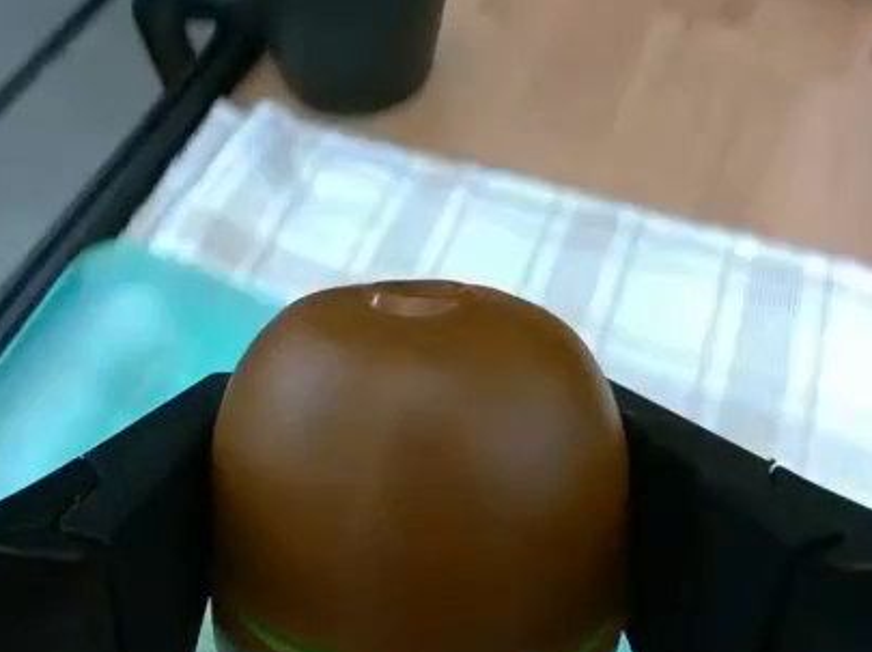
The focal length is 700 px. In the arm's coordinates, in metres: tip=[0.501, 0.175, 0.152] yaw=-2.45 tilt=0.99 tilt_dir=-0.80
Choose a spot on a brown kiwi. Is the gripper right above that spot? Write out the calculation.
Brown kiwi: at (418, 472)
Spot straight below the gripper: (409, 409)
Error right in the image ≈ 0.001 m
Error up in the image ≈ -0.024 m
Image right, in the arm's axes = (cos(yaw), sin(yaw)) = (cos(-2.45), sin(-2.45)) = (-0.770, -0.638)
Image up, in the arm's axes = (-sin(yaw), cos(yaw)) = (0.638, -0.770)
Move = error right * image right + error up * image up = 0.001 * (-0.770, -0.638) + (-0.024) * (0.638, -0.770) = (-0.016, 0.018) m
New position = tip + move = (0.501, 0.175) + (-0.016, 0.018) = (0.485, 0.193) m
Distance to move = sqrt((-0.016)^2 + 0.018^2) = 0.024 m
Lined up (within 0.02 m)? 0.024 >= 0.02, so no
